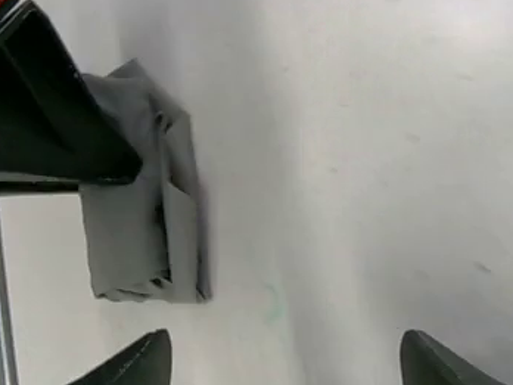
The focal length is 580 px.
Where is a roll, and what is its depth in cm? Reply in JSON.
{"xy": [149, 201], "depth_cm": 23.8}
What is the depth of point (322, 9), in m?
0.20
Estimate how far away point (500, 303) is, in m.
0.15
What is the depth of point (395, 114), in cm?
17.6
